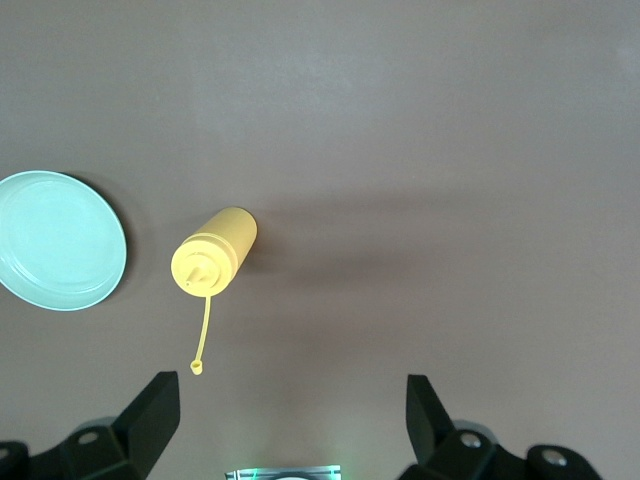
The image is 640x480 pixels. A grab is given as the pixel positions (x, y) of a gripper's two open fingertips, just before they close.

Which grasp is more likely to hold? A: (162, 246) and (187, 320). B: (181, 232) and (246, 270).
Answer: B

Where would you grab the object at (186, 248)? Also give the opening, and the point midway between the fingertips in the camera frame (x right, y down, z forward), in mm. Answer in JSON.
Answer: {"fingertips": [[174, 284], [252, 261]], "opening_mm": 89, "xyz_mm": [-116, 33, 411]}

